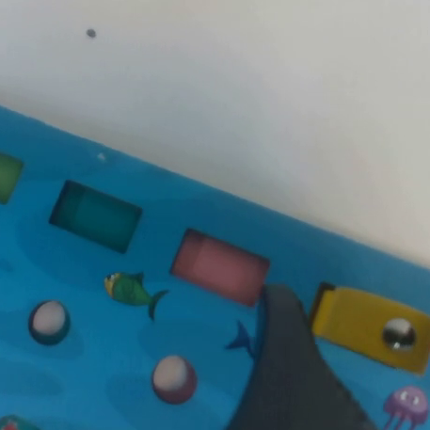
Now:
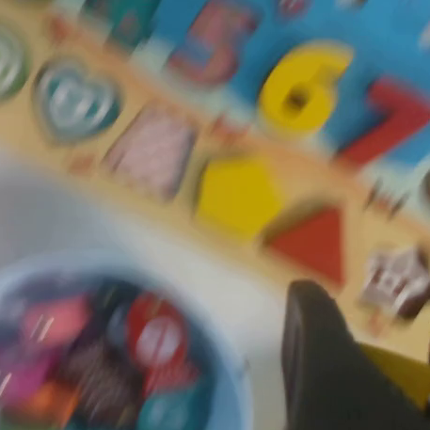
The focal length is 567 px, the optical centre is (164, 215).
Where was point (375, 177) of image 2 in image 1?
out of view
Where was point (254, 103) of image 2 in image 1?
out of view
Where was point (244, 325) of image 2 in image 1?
out of view
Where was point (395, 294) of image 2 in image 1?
out of view
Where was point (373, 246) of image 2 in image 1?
out of view
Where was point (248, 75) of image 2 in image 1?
out of view
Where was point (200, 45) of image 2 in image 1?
out of view
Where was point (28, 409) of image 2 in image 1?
out of view
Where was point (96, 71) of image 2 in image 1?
out of view
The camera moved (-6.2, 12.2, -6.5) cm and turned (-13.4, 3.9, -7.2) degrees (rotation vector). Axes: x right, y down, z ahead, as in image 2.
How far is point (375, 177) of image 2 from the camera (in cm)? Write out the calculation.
Same point in image 1: out of view, so can't triangulate
Depth by eye: about 24.3 cm
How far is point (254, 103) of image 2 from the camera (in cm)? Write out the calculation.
Same point in image 1: out of view, so can't triangulate
Depth by eye: about 24.3 cm
